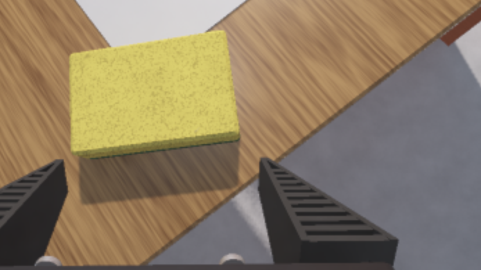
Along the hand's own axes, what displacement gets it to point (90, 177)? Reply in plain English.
Move the gripper 49 mm to the left, 57 mm down and 89 mm forward.
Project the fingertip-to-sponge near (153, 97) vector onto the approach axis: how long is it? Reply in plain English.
86 mm along the approach axis.
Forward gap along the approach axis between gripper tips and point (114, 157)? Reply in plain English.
94 mm ahead.
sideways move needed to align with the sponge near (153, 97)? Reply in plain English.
About 11 mm to the left.
